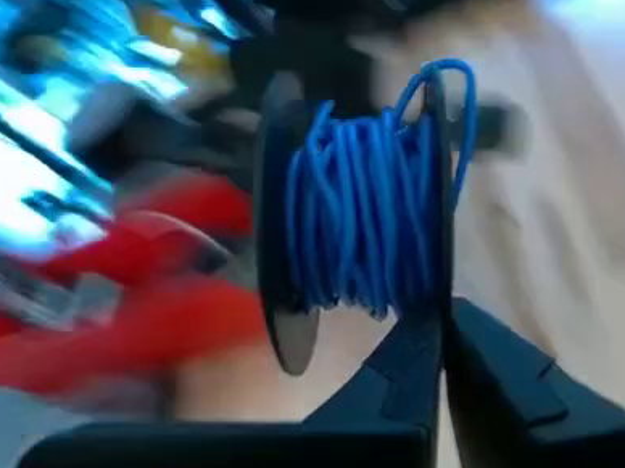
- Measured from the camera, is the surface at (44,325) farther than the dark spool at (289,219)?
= yes
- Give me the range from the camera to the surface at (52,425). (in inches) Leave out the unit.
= 17.8
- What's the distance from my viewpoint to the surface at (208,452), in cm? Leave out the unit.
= 3.6
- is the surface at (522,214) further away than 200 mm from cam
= yes
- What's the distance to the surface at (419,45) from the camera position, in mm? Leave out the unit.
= 552
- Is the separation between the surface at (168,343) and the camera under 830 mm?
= yes
